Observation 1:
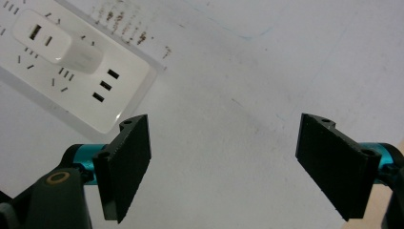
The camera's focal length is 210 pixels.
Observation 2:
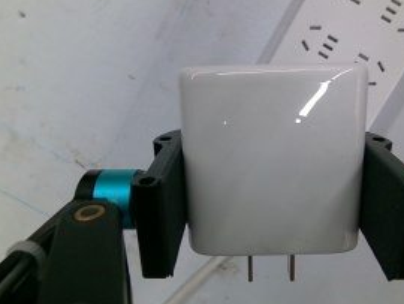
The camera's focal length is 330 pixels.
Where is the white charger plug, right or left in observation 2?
right
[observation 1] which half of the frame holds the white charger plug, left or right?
left
